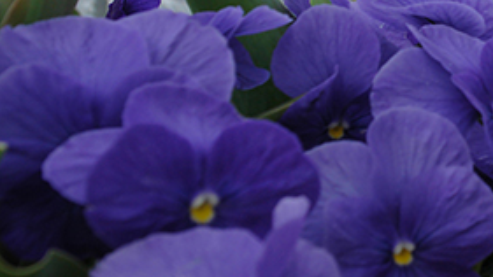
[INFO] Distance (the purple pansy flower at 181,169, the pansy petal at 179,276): 29 millimetres
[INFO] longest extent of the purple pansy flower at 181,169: 63 millimetres
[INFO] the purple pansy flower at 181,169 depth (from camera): 249 millimetres
